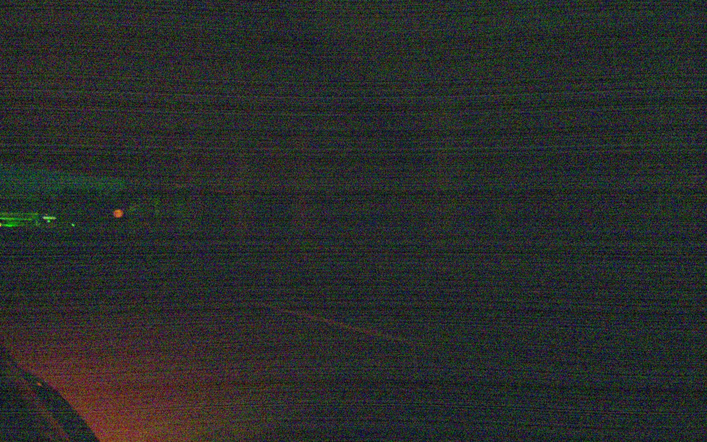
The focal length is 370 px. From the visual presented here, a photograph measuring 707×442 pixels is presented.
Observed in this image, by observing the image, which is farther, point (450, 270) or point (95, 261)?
point (95, 261)

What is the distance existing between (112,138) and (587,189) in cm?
3239

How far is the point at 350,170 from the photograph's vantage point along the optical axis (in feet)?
86.4

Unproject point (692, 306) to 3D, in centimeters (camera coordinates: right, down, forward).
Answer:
(566, 139, 603)

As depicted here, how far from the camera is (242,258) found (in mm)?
15862

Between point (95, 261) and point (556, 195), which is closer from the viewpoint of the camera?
point (95, 261)

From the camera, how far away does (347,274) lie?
10.4 meters

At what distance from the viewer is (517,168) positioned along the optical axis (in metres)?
25.2

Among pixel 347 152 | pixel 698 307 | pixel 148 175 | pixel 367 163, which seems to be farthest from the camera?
pixel 148 175

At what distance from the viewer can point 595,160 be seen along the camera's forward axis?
23.4 meters

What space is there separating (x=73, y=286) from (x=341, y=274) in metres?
6.85

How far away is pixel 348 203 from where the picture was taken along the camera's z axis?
4957cm

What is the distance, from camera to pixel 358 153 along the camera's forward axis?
21144 mm

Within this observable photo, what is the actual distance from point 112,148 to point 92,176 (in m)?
9.55

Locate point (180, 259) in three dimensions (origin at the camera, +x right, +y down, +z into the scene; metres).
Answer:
(-7.49, 1.71, 16.41)

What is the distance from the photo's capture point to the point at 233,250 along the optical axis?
59.3 ft

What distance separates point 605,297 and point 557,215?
25047 millimetres

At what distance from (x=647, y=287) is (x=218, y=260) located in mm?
13659

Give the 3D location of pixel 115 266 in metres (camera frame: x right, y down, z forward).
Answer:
(-8.71, 1.69, 13.73)

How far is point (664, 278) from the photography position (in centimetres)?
604

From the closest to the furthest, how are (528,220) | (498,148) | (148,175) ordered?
(498,148) < (148,175) < (528,220)

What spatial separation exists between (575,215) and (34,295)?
31.4 metres

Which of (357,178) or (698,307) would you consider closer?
(698,307)
